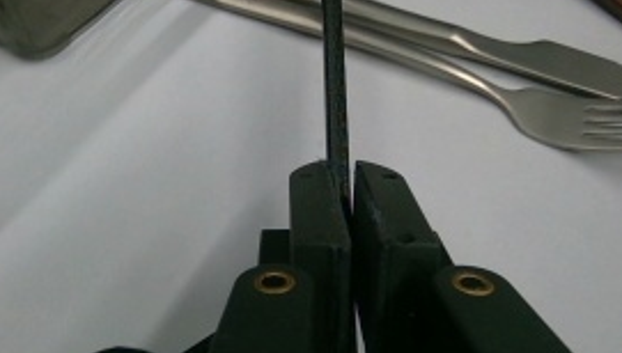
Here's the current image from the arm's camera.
What's the distance between point (299,276) and point (292,115) (centimeters)? Number only.
9.3

Compute the depth of point (299,276) in camera coordinates. Give it in centimeters. Number only.
7.2

Which of point (28,189) and point (292,115) is the camera farther from?
point (292,115)

How long would a straight line from point (37,56) to point (506,324) be (centimeters)? Number only.
15.7

